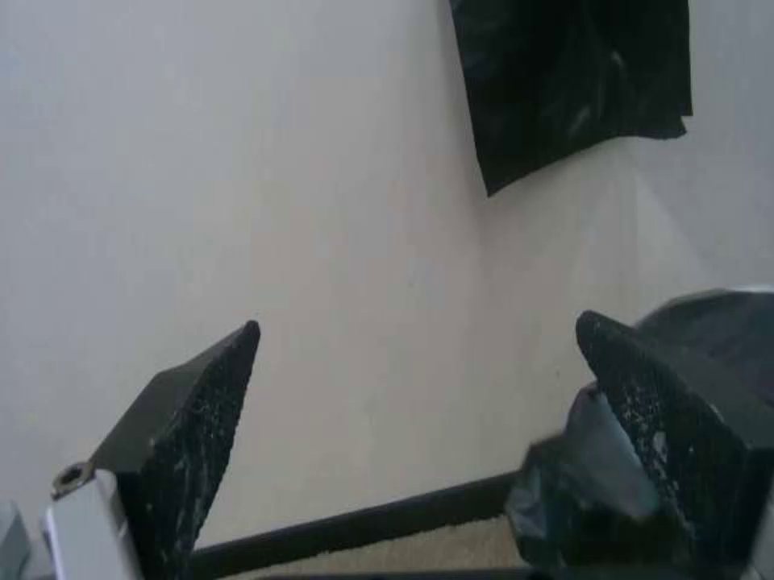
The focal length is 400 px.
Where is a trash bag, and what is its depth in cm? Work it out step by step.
Location: (568, 75)
Endpoints: (467, 97), (690, 89)
Size in pixels = √((690 - 467)² + (97 - 89)²) = 223 px
Physical size ≈ 27.2 cm
Depth = focal length × physical size / size in pixels = 400 × 27.2 / 223 = 48.8 cm
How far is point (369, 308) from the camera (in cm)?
57.2
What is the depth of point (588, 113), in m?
0.499
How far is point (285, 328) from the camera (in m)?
0.587
